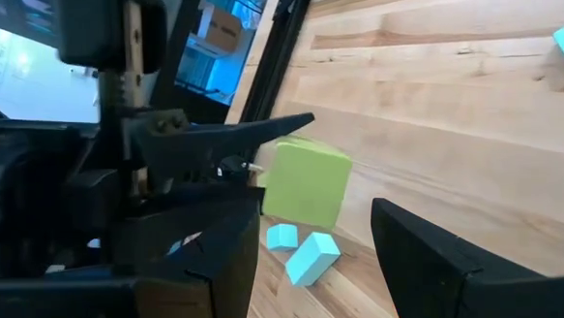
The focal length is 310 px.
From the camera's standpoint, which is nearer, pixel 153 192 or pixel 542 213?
pixel 153 192

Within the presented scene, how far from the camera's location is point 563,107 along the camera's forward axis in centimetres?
23.1

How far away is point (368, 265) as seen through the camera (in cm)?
33.3

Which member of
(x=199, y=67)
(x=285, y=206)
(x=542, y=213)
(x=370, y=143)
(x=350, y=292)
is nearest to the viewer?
(x=285, y=206)

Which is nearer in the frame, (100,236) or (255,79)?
(100,236)

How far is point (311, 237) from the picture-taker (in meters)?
0.37

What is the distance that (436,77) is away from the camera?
32.6 cm

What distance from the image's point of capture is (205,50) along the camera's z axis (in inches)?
126.63

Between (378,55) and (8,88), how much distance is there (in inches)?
119.18

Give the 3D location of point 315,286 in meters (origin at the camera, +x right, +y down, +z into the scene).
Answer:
(0.041, 0.155, 0.382)

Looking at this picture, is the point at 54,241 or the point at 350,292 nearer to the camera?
the point at 54,241

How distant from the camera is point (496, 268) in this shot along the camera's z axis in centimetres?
6.0

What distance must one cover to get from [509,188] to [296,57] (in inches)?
15.44

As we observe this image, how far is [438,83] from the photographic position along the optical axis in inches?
12.68

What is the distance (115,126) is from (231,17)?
3196mm

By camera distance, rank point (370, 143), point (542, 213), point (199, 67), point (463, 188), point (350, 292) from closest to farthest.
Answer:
point (542, 213)
point (463, 188)
point (350, 292)
point (370, 143)
point (199, 67)

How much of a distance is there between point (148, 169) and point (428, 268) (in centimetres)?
12.9

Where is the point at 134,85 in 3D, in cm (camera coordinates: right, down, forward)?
(-7.0, -3.5, 15.0)

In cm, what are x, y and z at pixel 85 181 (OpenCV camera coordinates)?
(-7.9, 0.9, 12.7)

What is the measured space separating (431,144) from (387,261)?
9.98 inches

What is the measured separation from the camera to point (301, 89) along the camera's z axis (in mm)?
510

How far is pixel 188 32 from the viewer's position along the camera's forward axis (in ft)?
2.83
